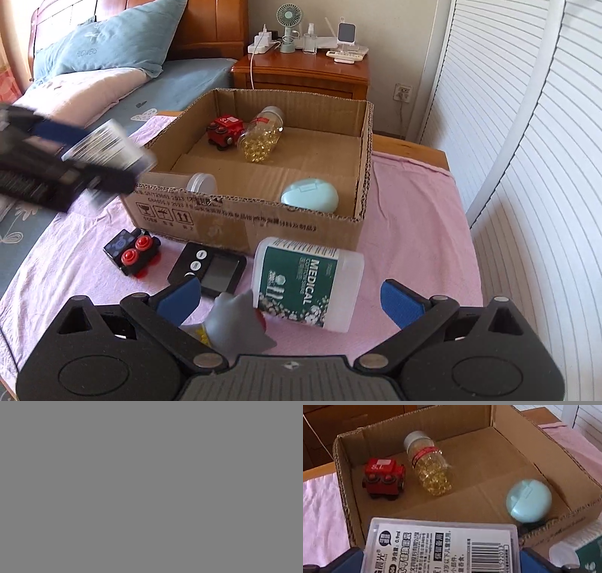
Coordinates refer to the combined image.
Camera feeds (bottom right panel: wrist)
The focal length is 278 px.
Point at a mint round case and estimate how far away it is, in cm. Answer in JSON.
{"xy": [529, 500], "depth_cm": 30.2}
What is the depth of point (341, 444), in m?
0.364
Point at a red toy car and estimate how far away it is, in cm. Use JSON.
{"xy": [384, 478], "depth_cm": 33.3}
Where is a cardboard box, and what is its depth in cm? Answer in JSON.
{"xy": [582, 474], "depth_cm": 27.9}
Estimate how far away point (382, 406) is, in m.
0.918
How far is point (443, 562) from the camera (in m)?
0.136
